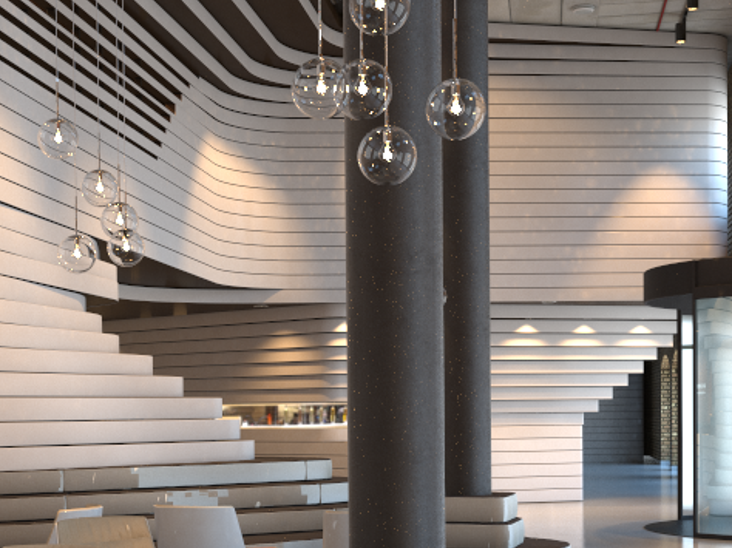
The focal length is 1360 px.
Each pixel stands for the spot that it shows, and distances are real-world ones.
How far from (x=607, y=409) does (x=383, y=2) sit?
3127cm

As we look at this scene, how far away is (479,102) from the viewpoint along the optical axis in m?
3.89

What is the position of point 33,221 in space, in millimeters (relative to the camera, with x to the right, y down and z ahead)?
(-2614, -406, 10741)

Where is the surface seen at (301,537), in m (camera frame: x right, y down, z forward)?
(-0.47, 1.95, 9.94)

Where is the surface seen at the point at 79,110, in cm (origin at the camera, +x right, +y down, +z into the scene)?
(-251, -142, 1211)

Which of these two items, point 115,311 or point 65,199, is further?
point 115,311

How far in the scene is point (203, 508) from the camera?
7825mm

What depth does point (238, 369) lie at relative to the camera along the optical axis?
61.8ft

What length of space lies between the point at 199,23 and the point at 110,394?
18.0ft

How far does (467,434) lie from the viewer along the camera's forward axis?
9431 millimetres

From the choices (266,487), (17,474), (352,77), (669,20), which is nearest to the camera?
(352,77)

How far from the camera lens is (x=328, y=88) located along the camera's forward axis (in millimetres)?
3887

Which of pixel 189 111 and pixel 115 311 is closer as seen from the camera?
pixel 189 111

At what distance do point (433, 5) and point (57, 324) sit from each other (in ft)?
20.3

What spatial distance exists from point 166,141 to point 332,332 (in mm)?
4416

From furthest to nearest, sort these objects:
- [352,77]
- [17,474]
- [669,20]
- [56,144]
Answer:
1. [669,20]
2. [17,474]
3. [56,144]
4. [352,77]

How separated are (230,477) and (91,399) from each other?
1261 millimetres

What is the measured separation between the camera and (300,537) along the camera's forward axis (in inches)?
391

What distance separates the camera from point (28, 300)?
10469 mm

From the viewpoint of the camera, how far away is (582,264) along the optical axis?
1781 cm

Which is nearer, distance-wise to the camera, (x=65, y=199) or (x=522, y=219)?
(x=65, y=199)

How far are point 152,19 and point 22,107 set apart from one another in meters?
3.56

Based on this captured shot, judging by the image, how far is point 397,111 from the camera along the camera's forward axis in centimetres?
521
